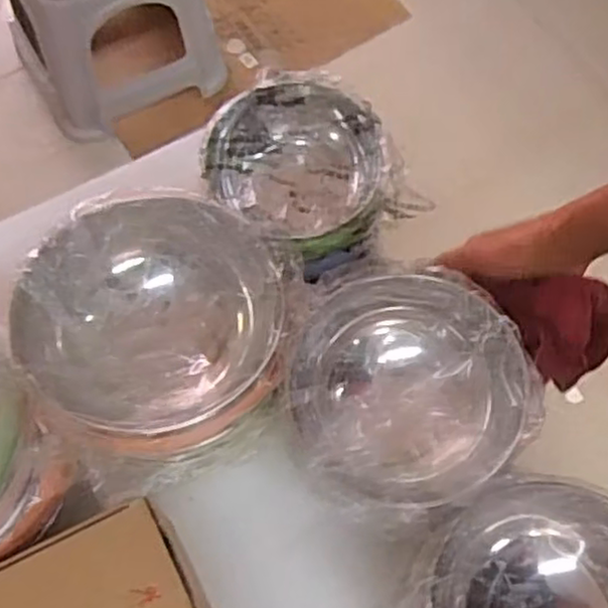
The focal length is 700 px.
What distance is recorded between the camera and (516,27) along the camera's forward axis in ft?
4.888

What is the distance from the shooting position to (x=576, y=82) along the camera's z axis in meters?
1.458

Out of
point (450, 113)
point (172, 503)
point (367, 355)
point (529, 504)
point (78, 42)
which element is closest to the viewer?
point (529, 504)

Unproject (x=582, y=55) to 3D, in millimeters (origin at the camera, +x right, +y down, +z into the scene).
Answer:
(555, -487, 1465)

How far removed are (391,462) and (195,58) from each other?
106.7cm

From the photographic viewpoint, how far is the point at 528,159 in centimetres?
141.0

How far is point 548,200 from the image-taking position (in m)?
1.371

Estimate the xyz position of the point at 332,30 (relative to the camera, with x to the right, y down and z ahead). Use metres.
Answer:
(0.058, -0.536, 1.476)

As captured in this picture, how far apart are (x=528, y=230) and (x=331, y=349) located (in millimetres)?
167

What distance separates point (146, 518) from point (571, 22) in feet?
4.606

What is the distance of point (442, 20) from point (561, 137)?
1.113 feet

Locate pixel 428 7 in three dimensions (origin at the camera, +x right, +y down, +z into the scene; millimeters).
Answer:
(251, -589, 1498)

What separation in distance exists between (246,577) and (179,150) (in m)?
0.424

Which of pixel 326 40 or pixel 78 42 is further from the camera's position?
pixel 326 40

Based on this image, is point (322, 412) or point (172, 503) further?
point (172, 503)

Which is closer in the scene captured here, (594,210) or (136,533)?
(136,533)

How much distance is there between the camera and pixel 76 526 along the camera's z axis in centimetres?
42.9

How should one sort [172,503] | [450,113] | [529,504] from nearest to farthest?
[529,504] < [172,503] < [450,113]

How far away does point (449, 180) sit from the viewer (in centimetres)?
140.2

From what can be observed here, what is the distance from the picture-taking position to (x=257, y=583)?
530 mm

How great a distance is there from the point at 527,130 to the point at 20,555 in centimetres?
129.3

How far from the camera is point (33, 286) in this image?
43.7 centimetres

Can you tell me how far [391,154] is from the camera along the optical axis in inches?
19.48
